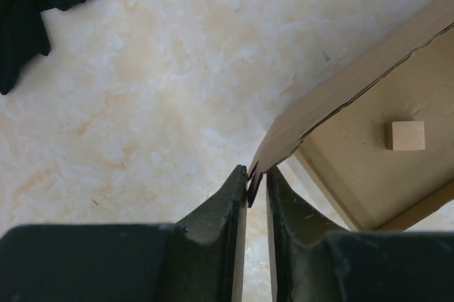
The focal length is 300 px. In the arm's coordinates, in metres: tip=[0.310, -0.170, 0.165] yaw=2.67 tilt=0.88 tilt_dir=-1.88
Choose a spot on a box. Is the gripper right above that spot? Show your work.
Box: pixel (452, 75)
Spot straight below the gripper: (285, 153)
Offset right in the image: about 0.148 m
Offset up in the image: about 0.073 m
Image right, in the arm's axes = (cos(yaw), sin(yaw)) = (cos(2.67), sin(2.67)) = (-0.891, 0.454)
Image up, in the arm's axes = (-sin(yaw), cos(yaw)) = (-0.454, -0.891)
Move = offset right * image right + offset up * image up = 0.148 * (-0.891, 0.454) + 0.073 * (-0.454, -0.891) = (-0.165, 0.002) m
Goal = tip + move = (0.310, -0.170) + (-0.165, 0.002) = (0.145, -0.168) m
Distance to move = sqrt((-0.165)^2 + 0.002^2) = 0.165 m
Lined up (within 0.02 m)? 0.165 >= 0.02, so no
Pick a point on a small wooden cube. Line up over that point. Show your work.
Small wooden cube: pixel (405, 132)
Spot straight below the gripper: (285, 153)
Offset right in the image: about 0.102 m
Offset up in the image: about 0.022 m
Image right, in the arm's axes = (cos(yaw), sin(yaw)) = (cos(2.67), sin(2.67)) = (-0.891, 0.454)
Image up, in the arm's axes = (-sin(yaw), cos(yaw)) = (-0.454, -0.891)
Move = offset right * image right + offset up * image up = 0.102 * (-0.891, 0.454) + 0.022 * (-0.454, -0.891) = (-0.101, 0.027) m
Goal = tip + move = (0.310, -0.170) + (-0.101, 0.027) = (0.209, -0.143) m
Distance to move = sqrt((-0.101)^2 + 0.027^2) = 0.105 m
Lined up already (within 0.02 m)? 0.105 >= 0.02, so no
